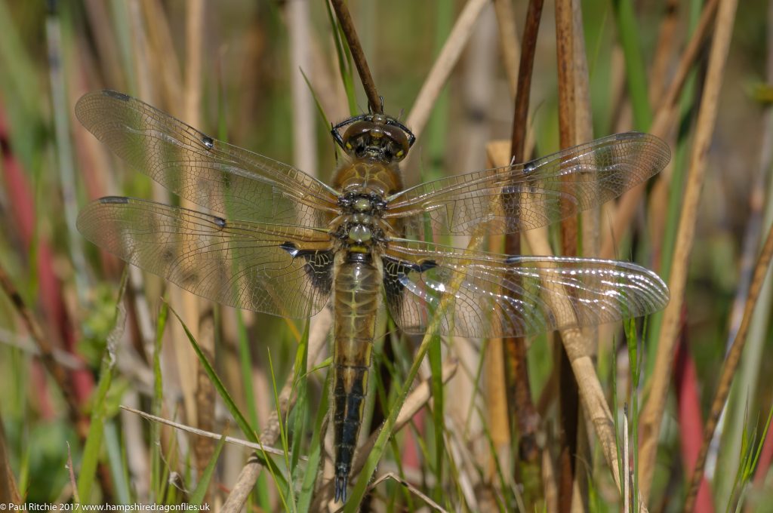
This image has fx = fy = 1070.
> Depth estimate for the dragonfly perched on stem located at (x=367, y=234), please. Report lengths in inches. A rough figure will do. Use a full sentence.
The camera is separated from the dragonfly perched on stem located at (x=367, y=234) by 5 in.
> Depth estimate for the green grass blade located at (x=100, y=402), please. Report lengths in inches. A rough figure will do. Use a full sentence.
The camera is separated from the green grass blade located at (x=100, y=402) by 5 in.
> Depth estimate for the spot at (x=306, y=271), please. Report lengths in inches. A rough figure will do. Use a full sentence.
The camera is separated from the spot at (x=306, y=271) by 5 in.
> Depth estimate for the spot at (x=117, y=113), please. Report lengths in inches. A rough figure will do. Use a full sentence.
The camera is separated from the spot at (x=117, y=113) by 5 in.
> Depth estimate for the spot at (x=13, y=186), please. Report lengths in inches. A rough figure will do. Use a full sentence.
The camera is separated from the spot at (x=13, y=186) by 7 in.
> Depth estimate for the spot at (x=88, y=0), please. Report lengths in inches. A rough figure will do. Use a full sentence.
The camera is separated from the spot at (x=88, y=0) by 7 in.
